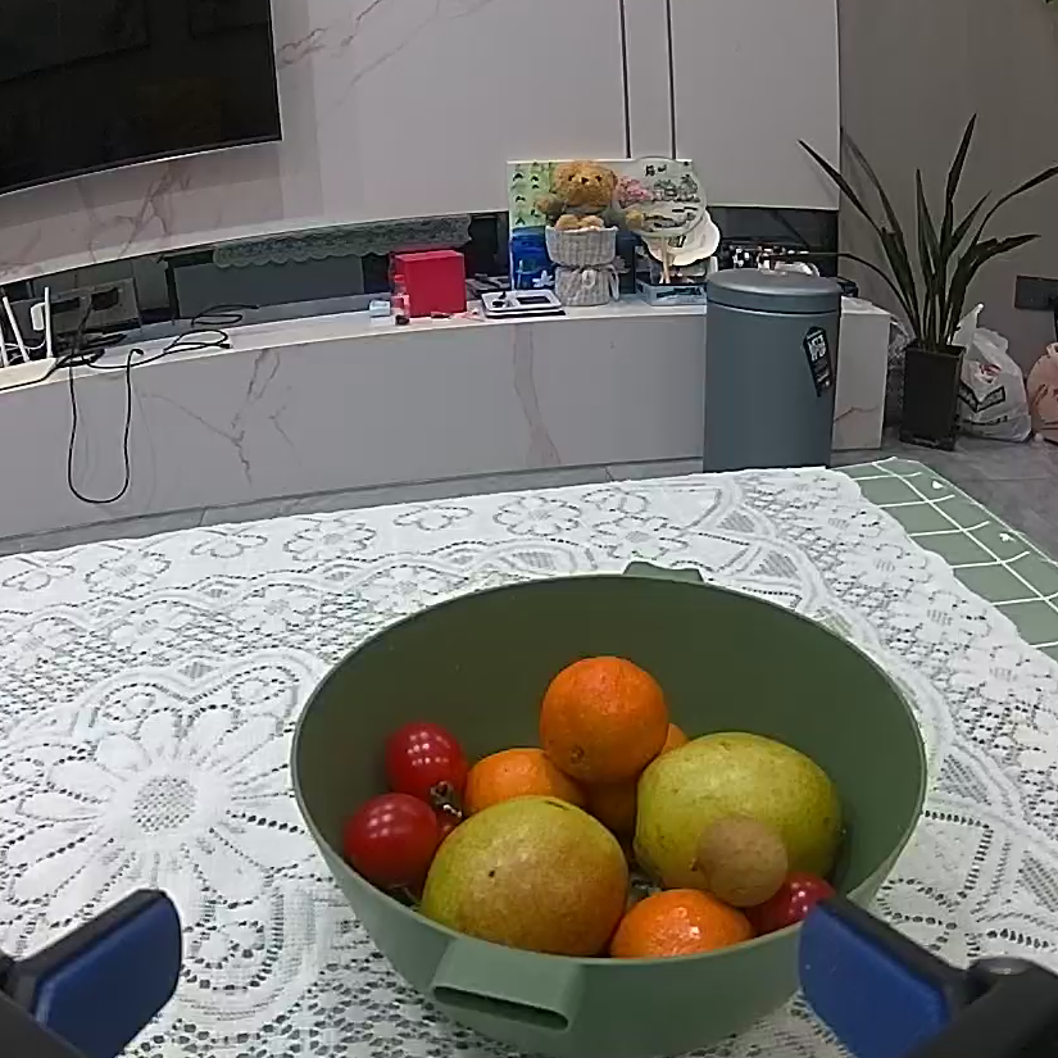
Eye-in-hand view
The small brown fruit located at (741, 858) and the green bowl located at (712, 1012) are 5.1 cm apart.
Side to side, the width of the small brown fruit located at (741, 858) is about 2.9 cm.
